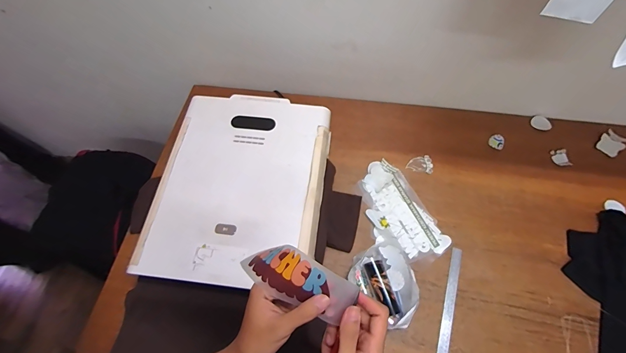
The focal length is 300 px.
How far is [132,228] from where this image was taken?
86.1 centimetres

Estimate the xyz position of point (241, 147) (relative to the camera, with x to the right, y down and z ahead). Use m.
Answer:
(-0.188, -0.076, 0.803)

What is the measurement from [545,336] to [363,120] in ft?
2.565

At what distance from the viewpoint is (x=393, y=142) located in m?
1.033

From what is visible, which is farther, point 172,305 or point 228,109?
point 228,109

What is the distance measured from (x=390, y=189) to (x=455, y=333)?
1.335ft

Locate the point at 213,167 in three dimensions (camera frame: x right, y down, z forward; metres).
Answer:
(-0.254, -0.024, 0.775)

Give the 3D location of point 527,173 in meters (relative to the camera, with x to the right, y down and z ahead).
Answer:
(0.670, -0.008, 0.954)

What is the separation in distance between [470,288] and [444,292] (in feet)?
0.238

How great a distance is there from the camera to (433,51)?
3.181ft

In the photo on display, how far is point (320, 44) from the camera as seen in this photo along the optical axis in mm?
1022

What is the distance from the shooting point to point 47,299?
1.552 metres

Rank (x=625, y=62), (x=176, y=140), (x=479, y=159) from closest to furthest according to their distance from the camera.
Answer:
(x=625, y=62)
(x=176, y=140)
(x=479, y=159)

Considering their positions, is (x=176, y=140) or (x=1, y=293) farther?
(x=1, y=293)

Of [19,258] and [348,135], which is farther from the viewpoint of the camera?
[19,258]

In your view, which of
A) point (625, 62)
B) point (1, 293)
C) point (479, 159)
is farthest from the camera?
point (1, 293)

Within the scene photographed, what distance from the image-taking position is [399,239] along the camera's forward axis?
862 millimetres

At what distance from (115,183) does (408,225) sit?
143.8 cm

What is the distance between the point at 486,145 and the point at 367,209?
46.7cm

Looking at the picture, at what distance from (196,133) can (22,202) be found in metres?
1.689

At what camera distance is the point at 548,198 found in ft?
2.981

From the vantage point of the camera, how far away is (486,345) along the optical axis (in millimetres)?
747

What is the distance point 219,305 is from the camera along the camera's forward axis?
663 mm
